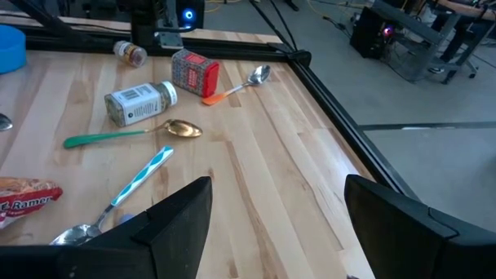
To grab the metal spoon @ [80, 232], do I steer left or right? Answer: left
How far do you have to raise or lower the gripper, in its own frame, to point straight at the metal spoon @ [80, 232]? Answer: down by 13.4 cm
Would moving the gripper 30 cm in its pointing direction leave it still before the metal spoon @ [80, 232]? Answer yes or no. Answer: no
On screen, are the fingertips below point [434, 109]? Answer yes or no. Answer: yes
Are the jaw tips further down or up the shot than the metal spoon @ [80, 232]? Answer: up
